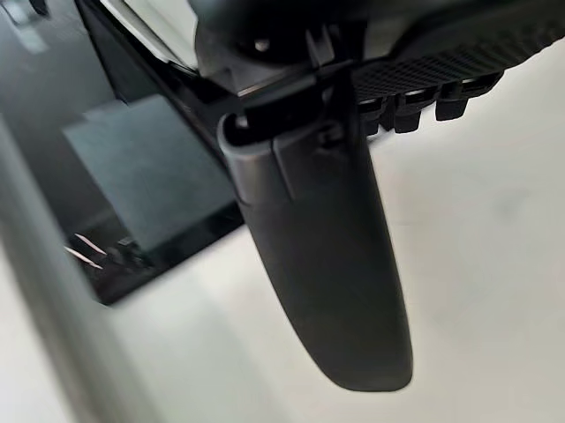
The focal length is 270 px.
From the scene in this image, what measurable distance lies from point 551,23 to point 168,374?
0.20 meters

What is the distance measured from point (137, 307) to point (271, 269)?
0.14m

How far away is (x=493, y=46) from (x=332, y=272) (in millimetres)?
56

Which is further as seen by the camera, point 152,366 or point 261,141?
point 152,366

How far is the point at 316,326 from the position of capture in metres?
0.07

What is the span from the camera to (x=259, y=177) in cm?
5.0

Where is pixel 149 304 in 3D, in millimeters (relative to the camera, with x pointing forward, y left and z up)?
(162, 84, -55)

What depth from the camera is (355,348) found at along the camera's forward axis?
70 millimetres

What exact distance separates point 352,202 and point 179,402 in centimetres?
15.5

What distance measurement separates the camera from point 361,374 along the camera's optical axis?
0.245ft

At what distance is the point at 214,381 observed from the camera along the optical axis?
0.485 ft

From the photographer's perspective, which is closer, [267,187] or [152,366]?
[267,187]

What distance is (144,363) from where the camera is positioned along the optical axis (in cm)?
14.8

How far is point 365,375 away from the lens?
0.245ft

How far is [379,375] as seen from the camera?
0.07 meters

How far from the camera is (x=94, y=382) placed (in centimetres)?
13.9

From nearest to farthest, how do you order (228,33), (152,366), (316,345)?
1. (228,33)
2. (316,345)
3. (152,366)

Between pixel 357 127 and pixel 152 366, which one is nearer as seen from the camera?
pixel 357 127

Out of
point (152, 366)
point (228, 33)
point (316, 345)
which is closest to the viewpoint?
point (228, 33)

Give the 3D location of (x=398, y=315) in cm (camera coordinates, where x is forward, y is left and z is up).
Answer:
(6.8, -2.8, -2.6)

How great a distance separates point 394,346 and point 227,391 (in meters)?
0.12

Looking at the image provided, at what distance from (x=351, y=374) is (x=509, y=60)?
0.283 feet

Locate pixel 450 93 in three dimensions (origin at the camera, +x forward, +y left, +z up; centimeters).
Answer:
(10.3, -6.3, 4.7)
